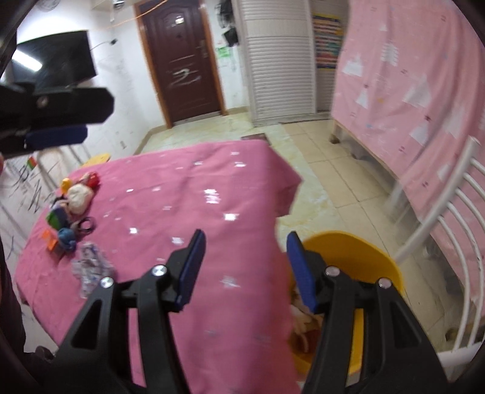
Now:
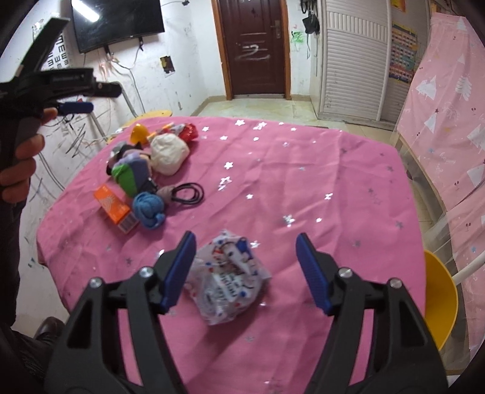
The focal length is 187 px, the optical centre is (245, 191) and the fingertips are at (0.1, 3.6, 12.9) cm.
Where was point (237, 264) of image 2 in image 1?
[90, 260]
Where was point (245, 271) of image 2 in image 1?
[94, 264]
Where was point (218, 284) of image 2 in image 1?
[84, 273]
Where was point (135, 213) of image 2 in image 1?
[60, 242]
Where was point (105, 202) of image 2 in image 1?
[47, 240]
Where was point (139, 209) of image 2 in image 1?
[60, 239]
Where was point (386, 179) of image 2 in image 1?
[232, 175]
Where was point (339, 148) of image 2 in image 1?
[191, 161]
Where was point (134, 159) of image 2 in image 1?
[56, 207]
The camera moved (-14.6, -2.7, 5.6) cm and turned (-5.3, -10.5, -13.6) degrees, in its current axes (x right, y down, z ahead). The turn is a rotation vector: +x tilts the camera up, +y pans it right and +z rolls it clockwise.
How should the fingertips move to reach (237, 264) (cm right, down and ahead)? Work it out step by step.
Same point in image 1: (90, 260)
Lens distortion: too large to triangulate
Estimated depth ≈ 11.8 cm
Right of the camera ≈ -0.5 cm
Down from the camera ≈ 4.8 cm
Offset = (right, down, depth) − fingertips = (-0.5, 4.8, 11.8) − (0.1, 3.6, 12.9) = (-0.6, 1.2, -1.1) cm
Between the fingers? yes
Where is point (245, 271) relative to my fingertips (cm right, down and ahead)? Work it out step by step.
Same point in image 1: (94, 264)
Lens distortion: too large to triangulate
Estimated depth ≈ 11.8 cm
Right of the camera ≈ 0.0 cm
Down from the camera ≈ 5.4 cm
Offset = (right, down, depth) − fingertips = (0.0, 5.4, 11.8) − (0.1, 3.6, 12.9) = (-0.1, 1.8, -1.1) cm
Between the fingers? maybe
